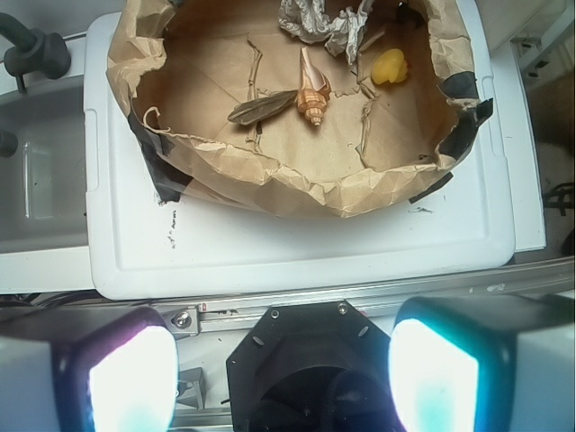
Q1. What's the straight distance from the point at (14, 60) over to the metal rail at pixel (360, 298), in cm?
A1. 41.3

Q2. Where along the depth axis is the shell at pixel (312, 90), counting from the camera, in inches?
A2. 10.5

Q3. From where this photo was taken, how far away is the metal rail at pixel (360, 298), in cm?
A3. 27.9

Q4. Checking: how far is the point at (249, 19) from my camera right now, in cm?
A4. 28.6

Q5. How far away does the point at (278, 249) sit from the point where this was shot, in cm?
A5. 28.1

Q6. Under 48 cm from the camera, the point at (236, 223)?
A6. Yes

